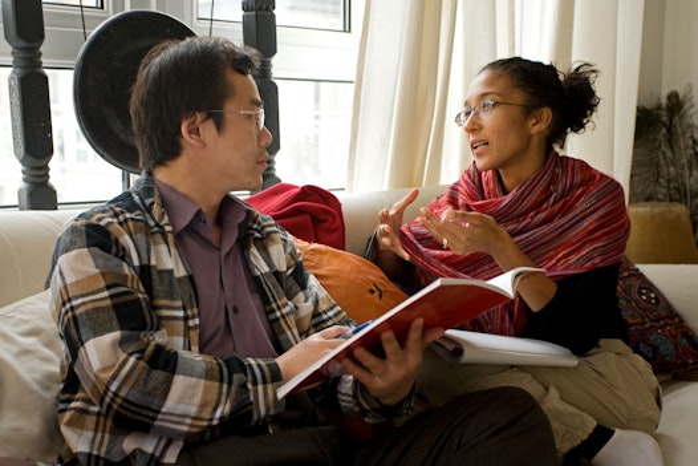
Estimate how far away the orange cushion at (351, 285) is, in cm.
183.9
